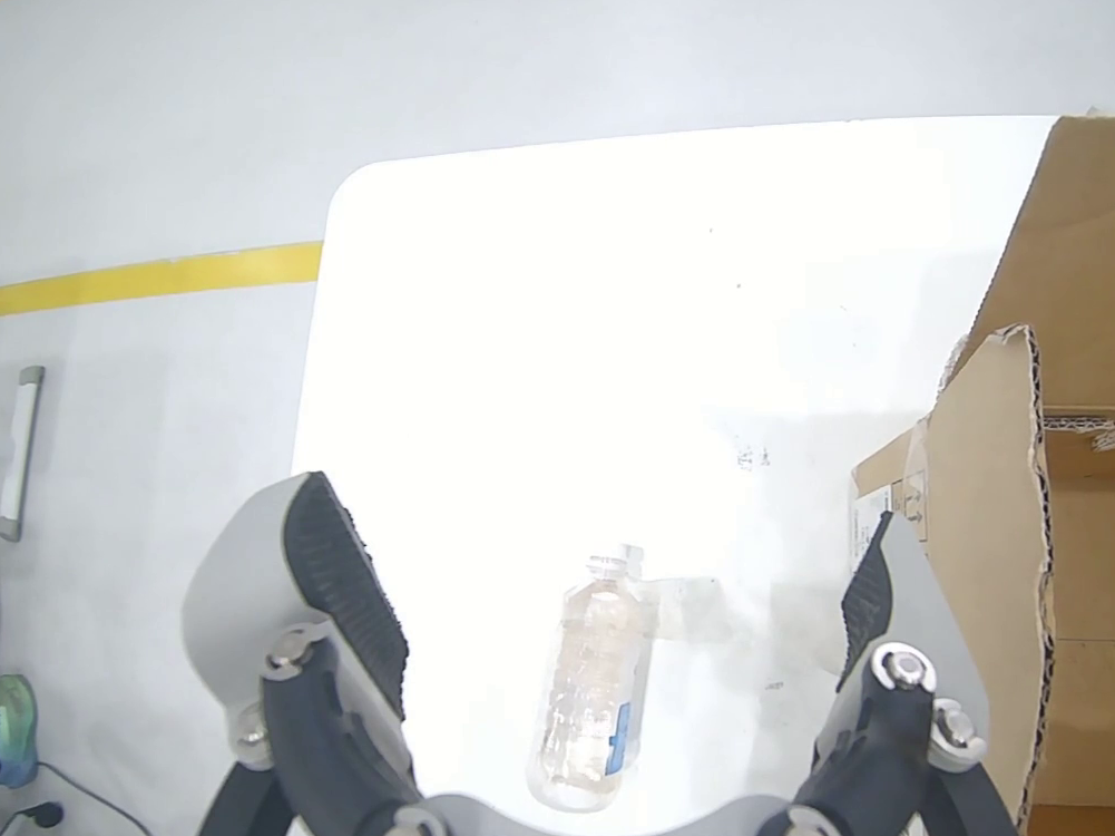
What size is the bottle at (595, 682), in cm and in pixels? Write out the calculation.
Physical span: about 20.7 cm
Opposite edges: (568, 810), (624, 546)
Span in pixels = sqrt((624 - 568)^2 + (810 - 546)^2) = 270 px
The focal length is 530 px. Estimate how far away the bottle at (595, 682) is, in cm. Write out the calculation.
Depth = focal length * physical span / span in pixels = 530 * 20.7 / 270 = 40.6 cm
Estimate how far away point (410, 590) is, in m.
0.446
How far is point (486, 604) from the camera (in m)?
0.432
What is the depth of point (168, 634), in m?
1.194
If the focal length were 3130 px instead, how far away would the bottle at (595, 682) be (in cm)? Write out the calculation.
Depth = focal length * physical span / span in pixels = 3130 * 20.7 / 270 = 240.0 cm
